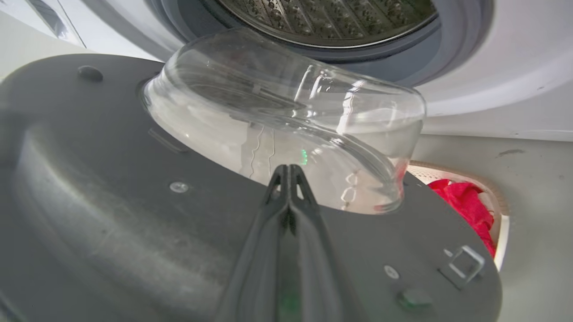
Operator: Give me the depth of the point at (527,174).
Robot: It's about 42 cm away.
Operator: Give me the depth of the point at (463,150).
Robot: It's about 51 cm away.
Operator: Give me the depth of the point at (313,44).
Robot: It's about 42 cm away.
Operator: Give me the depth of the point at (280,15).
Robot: It's about 43 cm away.
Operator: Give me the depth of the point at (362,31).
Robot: It's about 39 cm away.
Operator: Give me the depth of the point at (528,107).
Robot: It's about 28 cm away.
